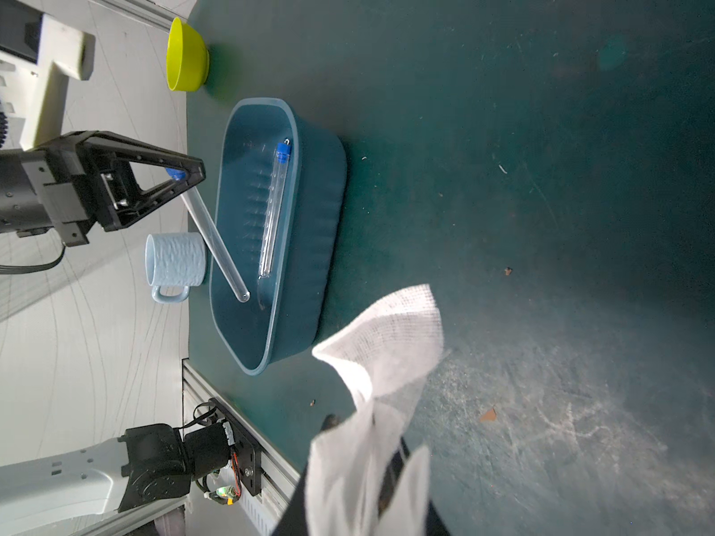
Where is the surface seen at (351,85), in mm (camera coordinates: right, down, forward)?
(-5, -161, 281)

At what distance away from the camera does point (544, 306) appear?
17.1cm

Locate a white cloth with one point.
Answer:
[387, 334]

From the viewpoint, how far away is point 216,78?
1.779 ft

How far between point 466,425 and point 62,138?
0.34 meters

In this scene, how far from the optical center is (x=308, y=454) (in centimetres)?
33.6

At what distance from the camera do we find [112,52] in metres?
0.59

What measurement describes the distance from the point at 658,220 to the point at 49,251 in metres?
0.82

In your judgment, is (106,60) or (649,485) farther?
(106,60)

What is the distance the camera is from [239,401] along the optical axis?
47.1cm

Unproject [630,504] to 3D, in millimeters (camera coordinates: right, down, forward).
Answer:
(129, 105, 146)

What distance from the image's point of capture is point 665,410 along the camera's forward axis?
0.14m

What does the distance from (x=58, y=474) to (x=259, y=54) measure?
53.5cm

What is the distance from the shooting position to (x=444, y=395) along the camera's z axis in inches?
8.50

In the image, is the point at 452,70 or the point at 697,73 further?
the point at 452,70

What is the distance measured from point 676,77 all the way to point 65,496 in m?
0.58

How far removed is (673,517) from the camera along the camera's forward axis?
0.14 metres

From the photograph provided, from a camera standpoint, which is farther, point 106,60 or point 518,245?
point 106,60
